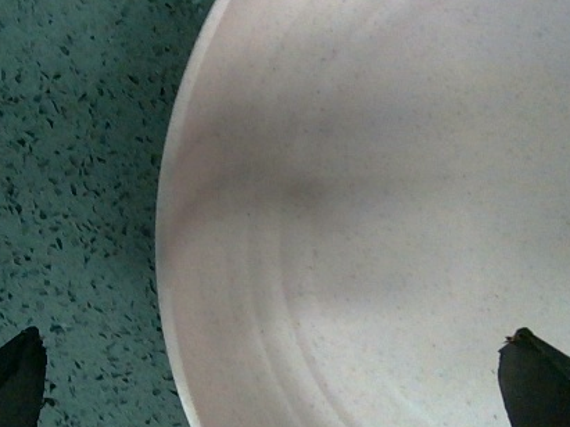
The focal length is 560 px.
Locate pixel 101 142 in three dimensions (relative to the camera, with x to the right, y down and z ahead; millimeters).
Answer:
(-49, -19, 145)

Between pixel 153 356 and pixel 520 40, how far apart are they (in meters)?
0.132

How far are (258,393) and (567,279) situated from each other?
0.091 metres

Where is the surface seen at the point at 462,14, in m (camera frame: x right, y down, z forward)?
(0.047, -0.053, 0.157)

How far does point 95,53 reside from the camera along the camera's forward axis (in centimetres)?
14.4

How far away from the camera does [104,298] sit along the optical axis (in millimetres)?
145

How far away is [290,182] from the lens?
151mm

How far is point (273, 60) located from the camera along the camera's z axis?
0.473 ft

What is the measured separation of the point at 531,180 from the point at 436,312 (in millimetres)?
44

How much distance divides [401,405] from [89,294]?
9.1 cm

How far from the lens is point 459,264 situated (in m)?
0.157

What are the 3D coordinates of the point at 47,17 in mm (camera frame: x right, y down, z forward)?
(-63, -52, 142)

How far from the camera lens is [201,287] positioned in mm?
132

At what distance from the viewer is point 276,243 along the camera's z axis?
150 mm

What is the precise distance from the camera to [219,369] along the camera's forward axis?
13.4cm

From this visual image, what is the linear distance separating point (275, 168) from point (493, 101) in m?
0.062

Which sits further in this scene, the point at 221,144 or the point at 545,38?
the point at 545,38

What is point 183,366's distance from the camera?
0.390 feet
